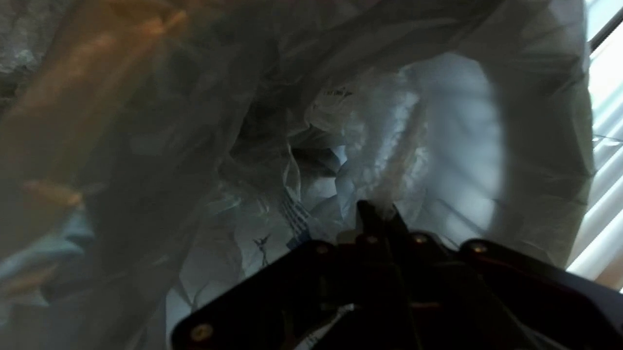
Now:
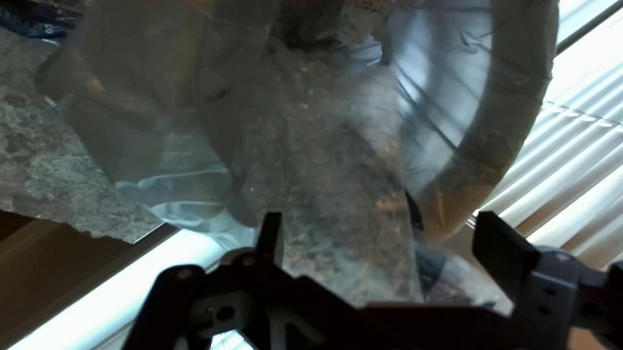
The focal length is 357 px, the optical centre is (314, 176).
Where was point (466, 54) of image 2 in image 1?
[468, 143]
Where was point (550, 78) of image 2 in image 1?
[592, 174]
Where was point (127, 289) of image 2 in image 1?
out of view
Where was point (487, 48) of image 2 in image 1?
[496, 139]
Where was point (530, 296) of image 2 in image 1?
on the gripper
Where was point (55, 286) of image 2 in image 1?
out of view
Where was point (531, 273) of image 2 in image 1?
on the gripper
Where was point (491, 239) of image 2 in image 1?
on the gripper
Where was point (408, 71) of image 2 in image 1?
hidden
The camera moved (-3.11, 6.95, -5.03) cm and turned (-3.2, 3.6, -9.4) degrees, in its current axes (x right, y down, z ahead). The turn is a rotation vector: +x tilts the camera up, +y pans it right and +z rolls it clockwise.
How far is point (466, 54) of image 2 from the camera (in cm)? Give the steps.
Match in image 1: (468, 143)
Lens distortion: small
Without the rotation = (468, 143) rotated by (3.2, -3.6, 9.4) degrees = (448, 147)
Shift in y = 147 - 54 = 93 px
Pixels from centre = 147 - 176 = -29 px
Depth = (focal length · move down - pixels from centre · move ahead) / shift = (357 · 6.95 - (-29) · (-5.03)) / 93 = (2481.15 - 145.87) / 93 = 2335.28 / 93 = 25.1 cm
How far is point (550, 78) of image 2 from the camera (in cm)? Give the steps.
Match in image 1: (592, 174)
Lens distortion: small
Without the rotation = (592, 174) rotated by (3.2, -3.6, 9.4) degrees = (556, 196)
Shift in y = 196 - 78 = 118 px
Pixels from centre = 196 - 176 = 20 px
Depth = (focal length · move down - pixels from centre · move ahead) / shift = (357 · 6.95 - 20 · (-5.03)) / 118 = (2481.15 - (-100.6)) / 118 = 2581.75 / 118 = 21.9 cm
